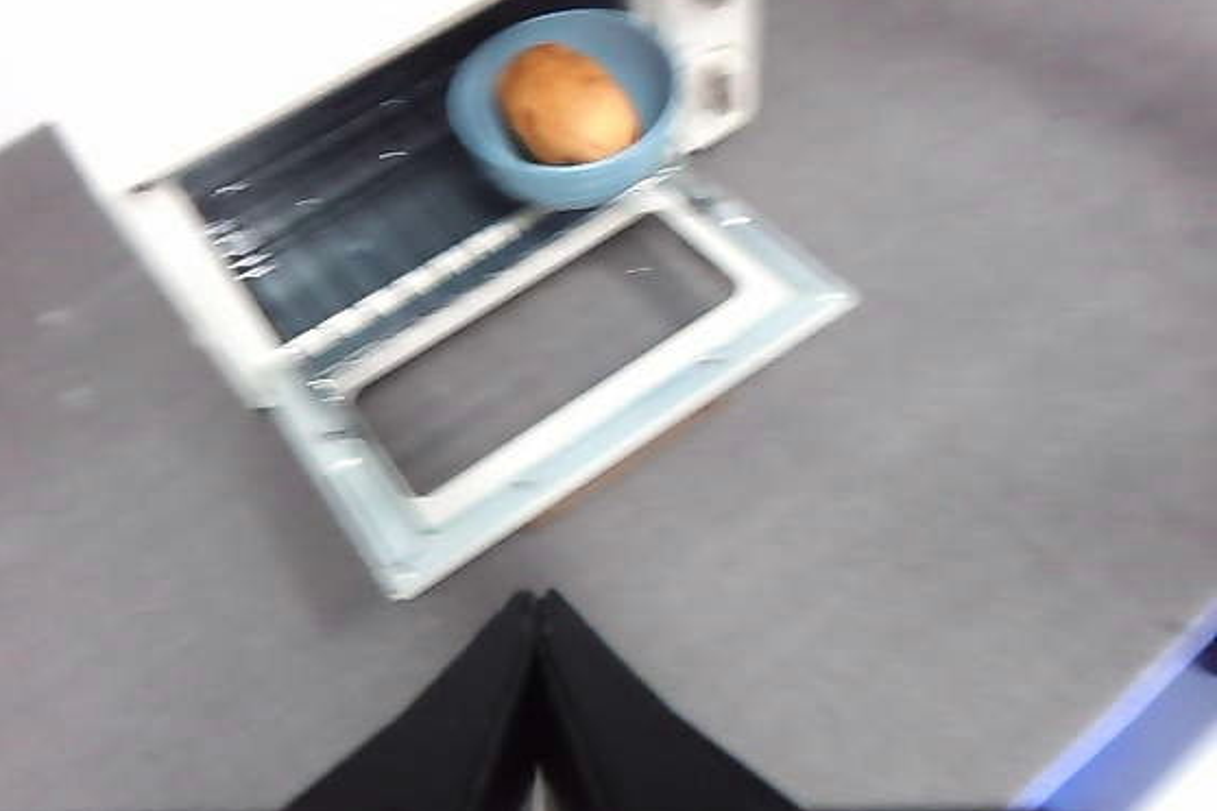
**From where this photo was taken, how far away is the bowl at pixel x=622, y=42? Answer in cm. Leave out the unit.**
53.8

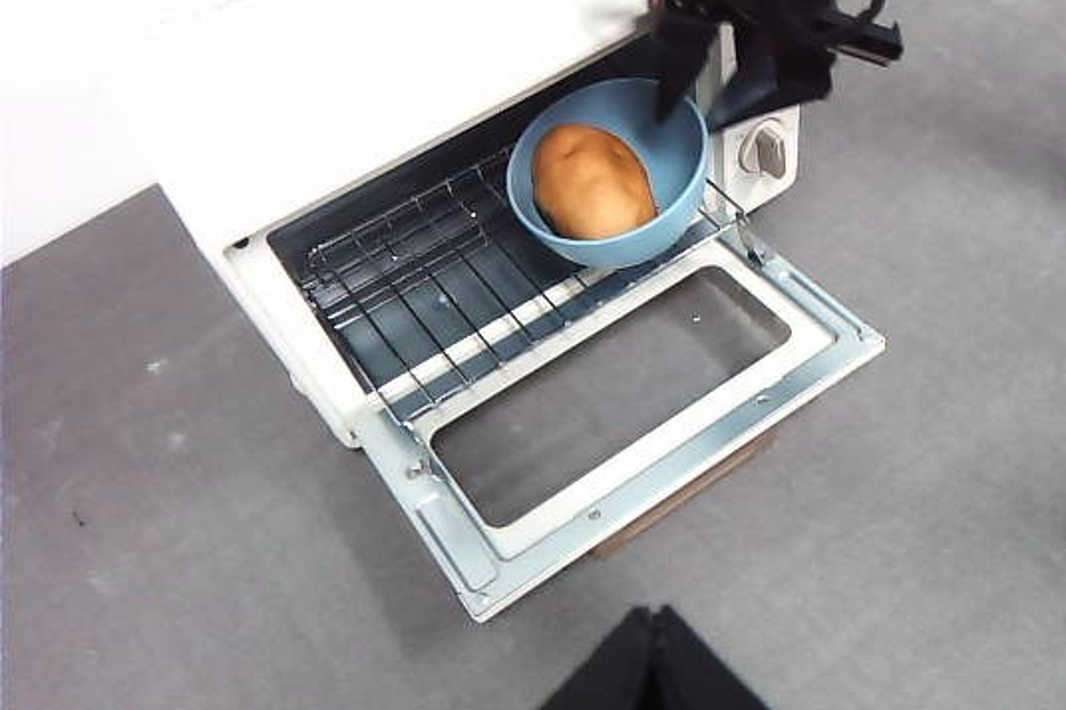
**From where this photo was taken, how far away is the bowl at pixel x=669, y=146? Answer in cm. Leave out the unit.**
55.8

